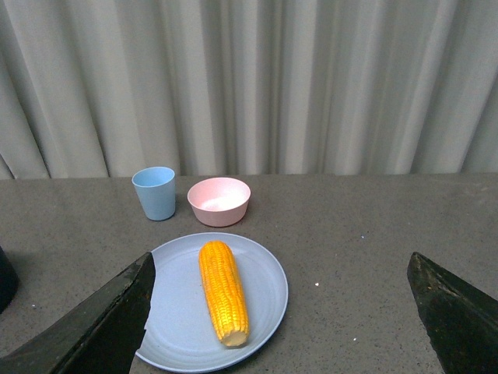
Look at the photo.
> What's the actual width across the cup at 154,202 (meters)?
0.066 m
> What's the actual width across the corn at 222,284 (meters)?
0.046 m
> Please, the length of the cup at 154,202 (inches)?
4.1 in
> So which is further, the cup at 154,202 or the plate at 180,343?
the cup
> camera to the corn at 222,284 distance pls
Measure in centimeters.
38.9 cm
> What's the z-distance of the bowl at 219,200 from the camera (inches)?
25.1 in
